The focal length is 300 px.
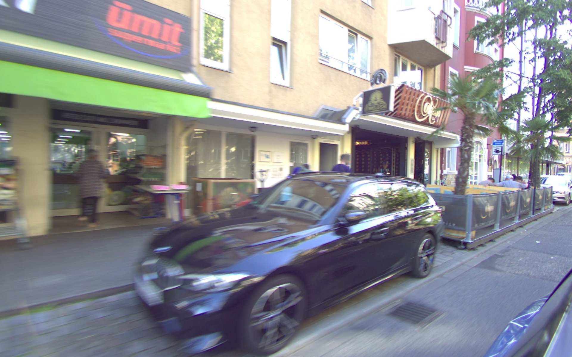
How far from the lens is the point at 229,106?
634 cm

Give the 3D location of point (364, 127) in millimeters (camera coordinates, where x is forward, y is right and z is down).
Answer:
(11728, 3253, -1815)

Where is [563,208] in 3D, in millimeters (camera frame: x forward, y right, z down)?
(13017, 12371, 1400)

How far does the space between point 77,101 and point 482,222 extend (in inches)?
295

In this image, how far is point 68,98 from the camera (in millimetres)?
3626

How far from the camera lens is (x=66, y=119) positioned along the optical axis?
6996 millimetres

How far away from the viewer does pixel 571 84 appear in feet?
38.2

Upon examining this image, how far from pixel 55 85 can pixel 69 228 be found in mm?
3314

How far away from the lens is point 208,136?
9068 millimetres

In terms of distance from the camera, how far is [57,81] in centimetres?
355

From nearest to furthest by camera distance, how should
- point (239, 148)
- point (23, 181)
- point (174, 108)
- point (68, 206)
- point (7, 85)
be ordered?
1. point (7, 85)
2. point (174, 108)
3. point (23, 181)
4. point (68, 206)
5. point (239, 148)

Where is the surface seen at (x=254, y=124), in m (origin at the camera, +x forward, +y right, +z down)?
(7.42, -0.70, -1.23)

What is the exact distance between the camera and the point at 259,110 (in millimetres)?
6843

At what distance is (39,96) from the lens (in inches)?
135

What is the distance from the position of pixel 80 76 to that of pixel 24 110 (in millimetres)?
2374

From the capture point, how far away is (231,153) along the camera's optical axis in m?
9.65

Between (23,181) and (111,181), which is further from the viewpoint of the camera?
(111,181)

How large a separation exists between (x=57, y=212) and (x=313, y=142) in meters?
7.20

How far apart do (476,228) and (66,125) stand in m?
9.36

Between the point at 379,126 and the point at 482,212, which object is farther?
the point at 379,126

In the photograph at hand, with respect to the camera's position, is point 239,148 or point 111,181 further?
point 239,148

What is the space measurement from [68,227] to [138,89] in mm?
3418

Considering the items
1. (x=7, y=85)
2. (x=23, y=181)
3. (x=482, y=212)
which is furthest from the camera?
(x=482, y=212)
